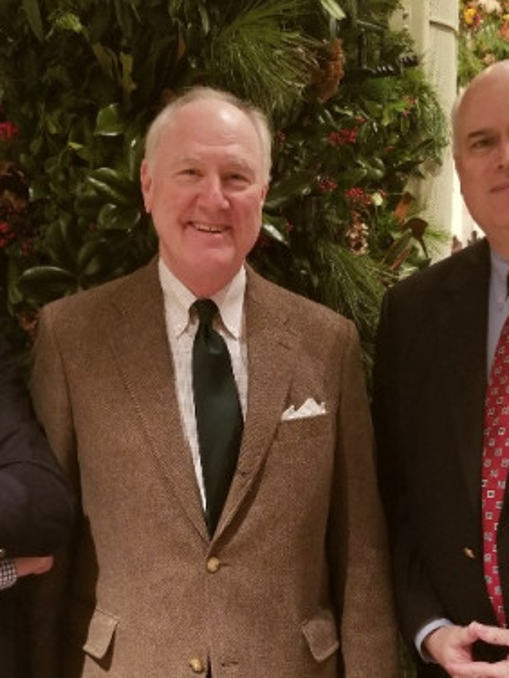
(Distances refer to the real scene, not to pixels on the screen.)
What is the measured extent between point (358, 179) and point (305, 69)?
0.29 meters

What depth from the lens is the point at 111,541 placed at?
1.62m

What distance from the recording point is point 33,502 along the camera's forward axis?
1.49 m

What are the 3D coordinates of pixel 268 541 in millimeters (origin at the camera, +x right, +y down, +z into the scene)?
(20, 304, 1602)

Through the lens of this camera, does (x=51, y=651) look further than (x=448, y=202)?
No

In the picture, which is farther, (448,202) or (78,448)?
(448,202)

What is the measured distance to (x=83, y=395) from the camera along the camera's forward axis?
167cm

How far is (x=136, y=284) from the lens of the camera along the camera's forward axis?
1.74 metres

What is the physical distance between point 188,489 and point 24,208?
81 centimetres

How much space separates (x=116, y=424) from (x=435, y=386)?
0.51m

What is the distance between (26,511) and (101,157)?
0.84 metres

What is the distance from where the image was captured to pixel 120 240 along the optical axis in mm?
2075

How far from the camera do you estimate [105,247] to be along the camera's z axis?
209 centimetres

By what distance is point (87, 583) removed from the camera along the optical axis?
65.8 inches

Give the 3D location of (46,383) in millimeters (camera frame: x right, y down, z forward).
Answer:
(-332, 70, 1710)

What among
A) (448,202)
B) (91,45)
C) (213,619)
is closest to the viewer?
(213,619)

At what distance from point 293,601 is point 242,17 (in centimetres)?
111

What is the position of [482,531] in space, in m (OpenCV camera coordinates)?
(0.35, 0.29, 1.64)

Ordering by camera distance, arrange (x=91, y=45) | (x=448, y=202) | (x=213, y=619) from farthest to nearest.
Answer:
(x=448, y=202), (x=91, y=45), (x=213, y=619)

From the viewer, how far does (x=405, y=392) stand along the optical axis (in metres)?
1.77

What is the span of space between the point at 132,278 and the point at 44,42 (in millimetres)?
587

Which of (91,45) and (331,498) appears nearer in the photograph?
(331,498)

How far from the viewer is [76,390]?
168 cm
